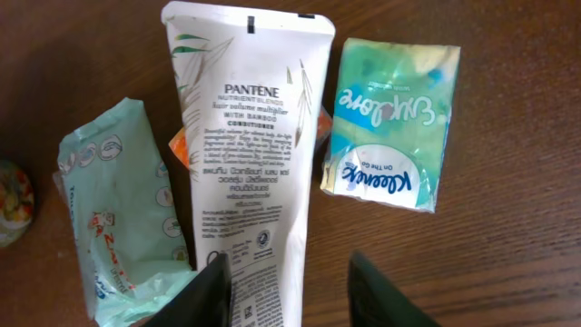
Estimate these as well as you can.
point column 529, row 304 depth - 14 cm
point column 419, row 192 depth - 12 cm
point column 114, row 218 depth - 16 cm
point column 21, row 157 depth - 23 cm
